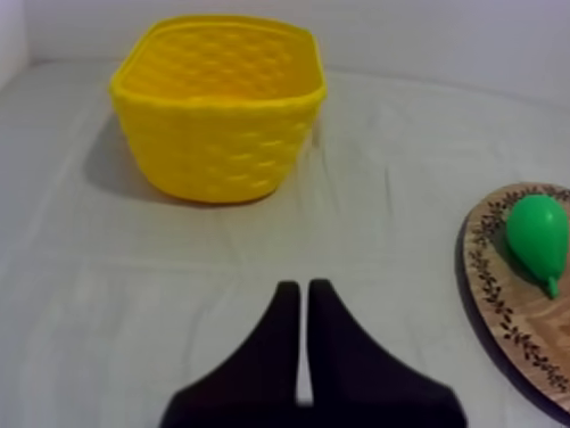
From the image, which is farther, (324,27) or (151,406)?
(324,27)

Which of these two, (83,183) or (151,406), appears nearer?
(151,406)

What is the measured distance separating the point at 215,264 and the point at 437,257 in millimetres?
203

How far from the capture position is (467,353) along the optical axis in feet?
1.031

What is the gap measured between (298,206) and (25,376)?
11.67 inches

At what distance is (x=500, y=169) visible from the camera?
0.513m

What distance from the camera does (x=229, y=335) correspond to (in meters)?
0.322

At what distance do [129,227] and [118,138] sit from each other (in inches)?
6.12

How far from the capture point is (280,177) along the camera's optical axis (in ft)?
1.395

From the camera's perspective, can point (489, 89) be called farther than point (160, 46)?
Yes

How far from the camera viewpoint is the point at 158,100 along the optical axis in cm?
33.5

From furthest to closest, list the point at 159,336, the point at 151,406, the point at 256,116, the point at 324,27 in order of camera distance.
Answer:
1. the point at 324,27
2. the point at 256,116
3. the point at 159,336
4. the point at 151,406

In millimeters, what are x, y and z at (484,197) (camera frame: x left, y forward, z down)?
(-227, 468, -19)

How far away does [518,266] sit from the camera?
385mm

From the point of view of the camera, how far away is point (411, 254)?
0.396m

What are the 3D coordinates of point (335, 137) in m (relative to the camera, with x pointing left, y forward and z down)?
(-0.062, 0.539, -0.095)

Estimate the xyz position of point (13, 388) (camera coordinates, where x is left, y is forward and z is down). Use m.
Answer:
(0.204, 0.263, 0.129)

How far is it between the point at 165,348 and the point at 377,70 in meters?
0.546

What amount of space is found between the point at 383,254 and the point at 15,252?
349 millimetres

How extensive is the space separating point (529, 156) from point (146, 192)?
1.633ft

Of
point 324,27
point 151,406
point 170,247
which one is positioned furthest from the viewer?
point 324,27

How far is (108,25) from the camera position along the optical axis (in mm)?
622

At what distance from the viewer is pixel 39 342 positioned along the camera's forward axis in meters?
0.297
